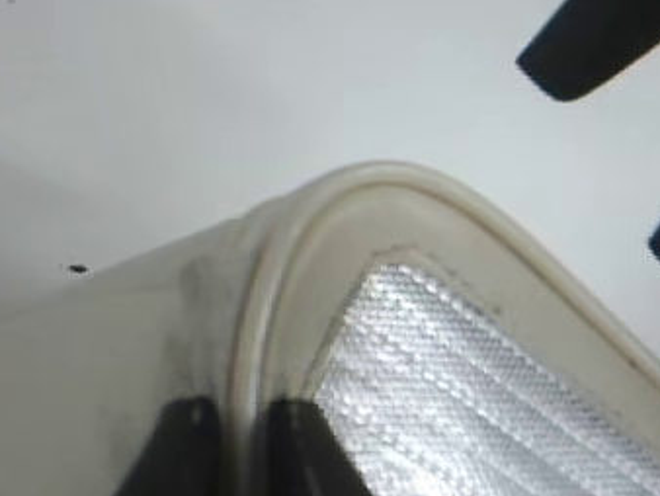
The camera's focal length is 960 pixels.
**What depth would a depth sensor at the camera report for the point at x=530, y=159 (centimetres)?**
Maybe 37.9 cm.

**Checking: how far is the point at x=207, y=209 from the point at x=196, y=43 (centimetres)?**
The distance is about 6.0 cm.

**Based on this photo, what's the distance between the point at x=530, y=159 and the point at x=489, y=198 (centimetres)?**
They're about 3.1 cm apart.

